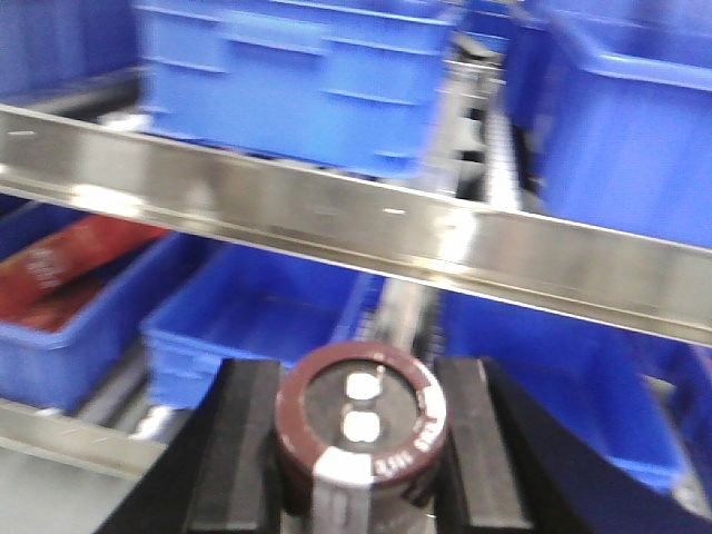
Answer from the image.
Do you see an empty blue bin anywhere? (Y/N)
Y

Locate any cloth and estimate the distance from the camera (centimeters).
This photo doesn't show any cloth.

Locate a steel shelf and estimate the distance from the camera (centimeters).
<333, 223>, 56 centimeters

